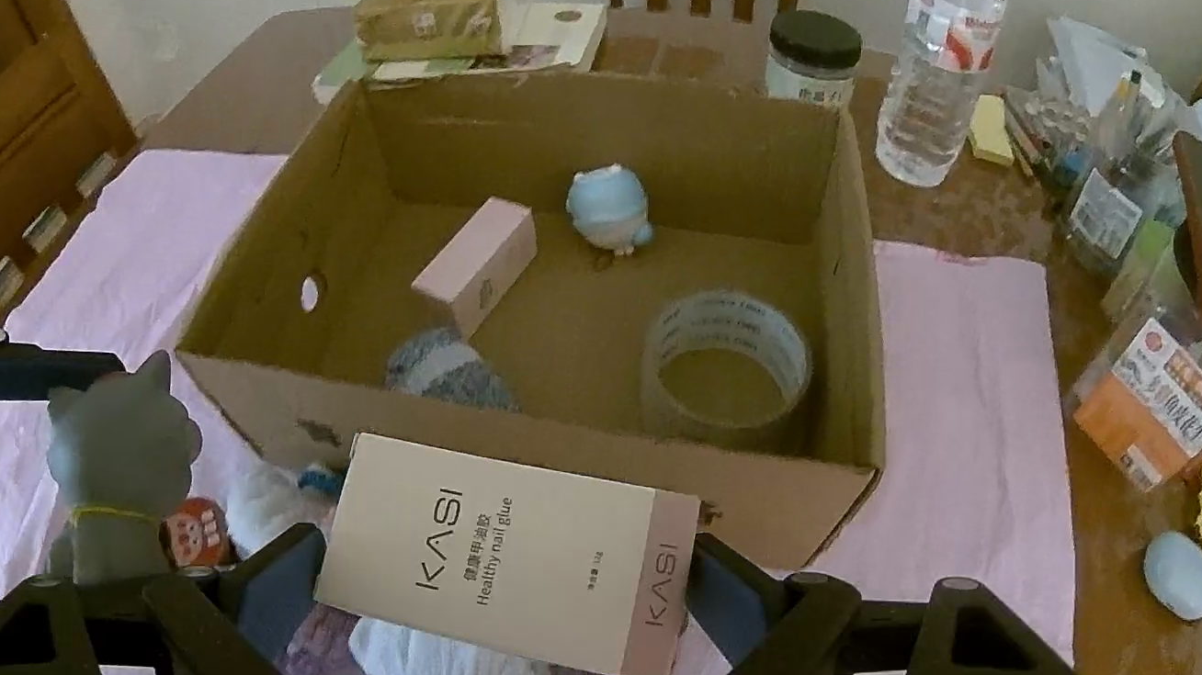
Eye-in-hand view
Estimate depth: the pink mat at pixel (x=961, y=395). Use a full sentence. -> Relative to the camera, the pink mat at pixel (x=961, y=395) sits at a depth of 32.4 centimetres.
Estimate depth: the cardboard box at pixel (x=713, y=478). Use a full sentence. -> Relative to the camera, the cardboard box at pixel (x=713, y=478) sits at a depth of 23.2 centimetres.
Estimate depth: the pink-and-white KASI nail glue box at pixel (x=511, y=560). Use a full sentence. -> Relative to the camera, the pink-and-white KASI nail glue box at pixel (x=511, y=560) sits at a depth of 12.9 centimetres.
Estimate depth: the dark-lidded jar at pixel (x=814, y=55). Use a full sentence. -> Relative to the camera, the dark-lidded jar at pixel (x=814, y=55) sits at a depth of 41.0 centimetres.
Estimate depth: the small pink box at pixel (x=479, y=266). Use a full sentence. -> Relative to the camera, the small pink box at pixel (x=479, y=266) sits at a depth of 37.0 centimetres.
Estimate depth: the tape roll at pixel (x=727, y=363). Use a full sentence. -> Relative to the camera, the tape roll at pixel (x=727, y=363) sits at a depth of 35.6 centimetres.
